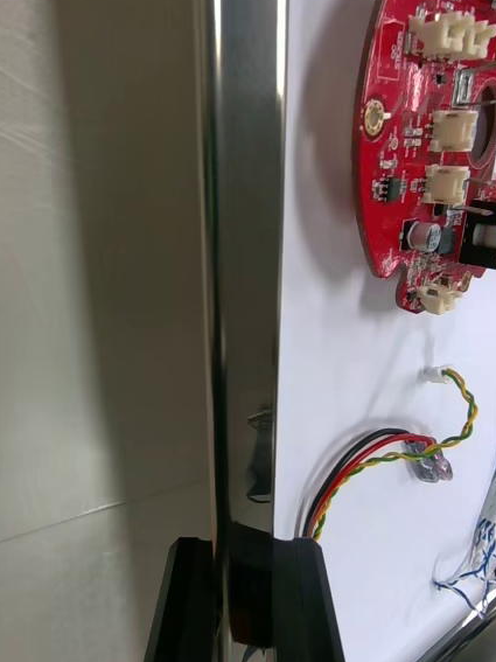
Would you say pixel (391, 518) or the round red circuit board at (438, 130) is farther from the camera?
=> Pixel (391, 518).
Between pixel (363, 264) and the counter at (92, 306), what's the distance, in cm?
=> 8.0 cm.
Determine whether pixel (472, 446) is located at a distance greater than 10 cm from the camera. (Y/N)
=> Y.
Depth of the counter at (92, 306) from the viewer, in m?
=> 0.103 m.
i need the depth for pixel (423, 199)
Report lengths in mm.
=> 122 mm.
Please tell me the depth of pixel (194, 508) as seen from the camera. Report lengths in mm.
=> 139 mm.
